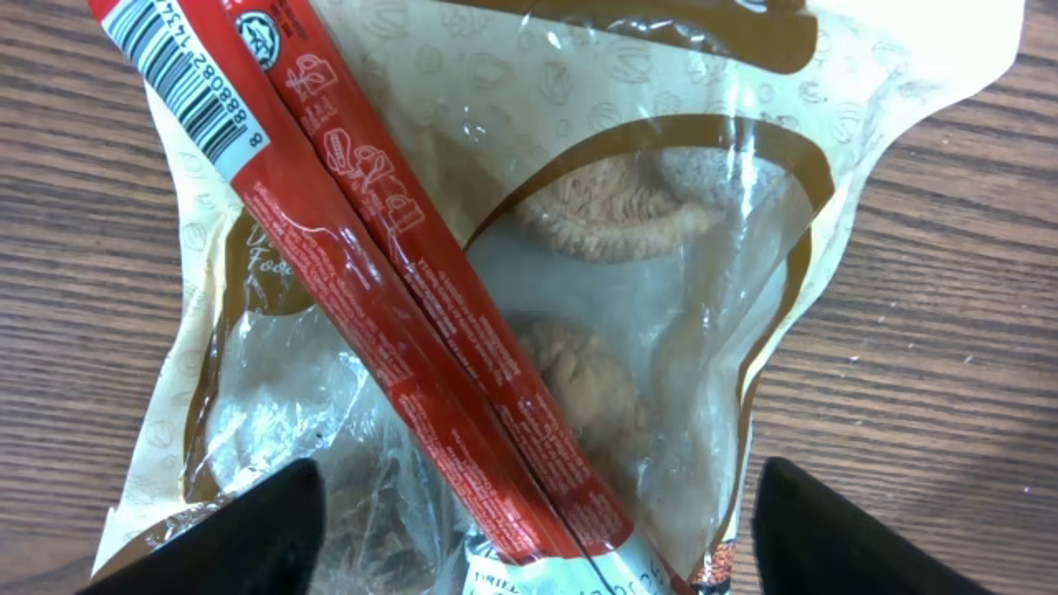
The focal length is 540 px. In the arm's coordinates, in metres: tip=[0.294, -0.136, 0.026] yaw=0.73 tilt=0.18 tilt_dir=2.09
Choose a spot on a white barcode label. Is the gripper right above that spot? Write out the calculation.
White barcode label: at (149, 30)
Spot straight below the gripper: (520, 398)
Offset right in the image ≈ -0.048 m
Offset up in the image ≈ 0.071 m
Image right, in the arm's axes = (cos(yaw), sin(yaw)) = (cos(0.73), sin(0.73)) = (0.745, 0.667)
Image up, in the arm's axes = (-sin(yaw), cos(yaw)) = (-0.667, 0.745)
Move = offset right × image right + offset up × image up = -0.048 × (0.745, 0.667) + 0.071 × (-0.667, 0.745) = (-0.083, 0.021) m
New position = tip + move = (0.294, -0.136) + (-0.083, 0.021) = (0.211, -0.115) m
Distance to move = √((-0.083)² + 0.021²) = 0.086 m
Lined up (within 0.02 m)? 0.086 ≥ 0.02, so no
